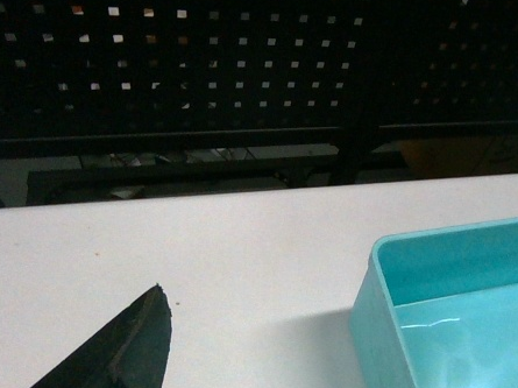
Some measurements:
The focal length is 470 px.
To point right at the blue box located at x=503, y=340, I need to shift 12.9 cm to the right and 21.2 cm down.
Looking down the gripper's axis, the fingertips are behind the blue box located at x=503, y=340 by 18.2 cm.
